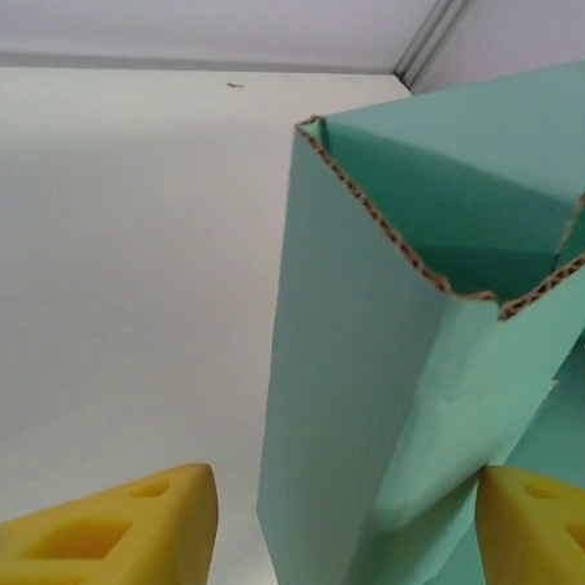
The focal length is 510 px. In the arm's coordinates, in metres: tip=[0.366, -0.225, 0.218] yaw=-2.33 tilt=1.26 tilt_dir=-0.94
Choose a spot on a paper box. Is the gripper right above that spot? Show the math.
Paper box: at (378, 366)
Where the gripper would land: (358, 490)
Offset right in the image ~ -0.017 m (measured in the arm's xy plane; from this camera angle, the point appears right of the landing spot)
Offset up in the image ~ -0.001 m
Image right, in the arm's axes = (cos(yaw), sin(yaw)) = (cos(-2.33), sin(-2.33)) = (-0.688, -0.725)
Image up, in the arm's axes = (-sin(yaw), cos(yaw)) = (0.725, -0.688)
Move = offset right * image right + offset up * image up = -0.017 * (-0.688, -0.725) + (-0.001) * (0.725, -0.688) = (0.011, 0.013) m
Goal = tip + move = (0.366, -0.225) + (0.011, 0.013) = (0.377, -0.212) m
Distance to move = sqrt(0.011**2 + 0.013**2) = 0.017 m
Lined up (within 0.02 m)? 0.017 < 0.02, so yes
